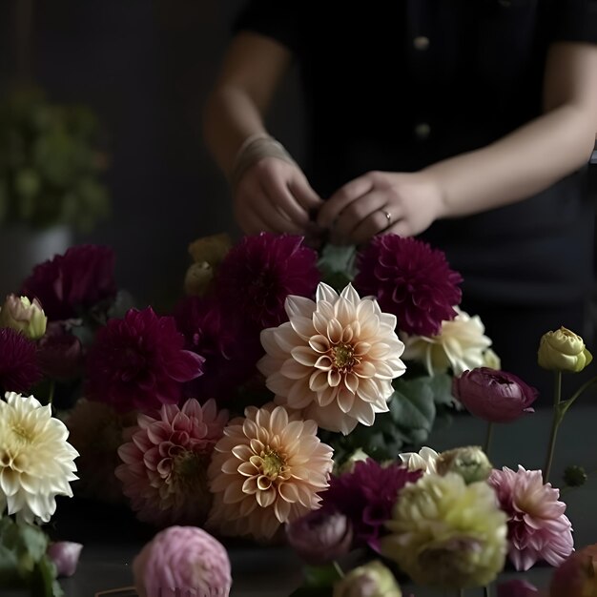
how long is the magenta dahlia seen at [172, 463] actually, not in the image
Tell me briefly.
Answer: That's around 10.7 cm.
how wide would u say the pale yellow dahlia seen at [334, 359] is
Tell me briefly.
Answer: I'd put it at 11.8 cm.
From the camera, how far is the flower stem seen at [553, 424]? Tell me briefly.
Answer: 109.7 cm or so.
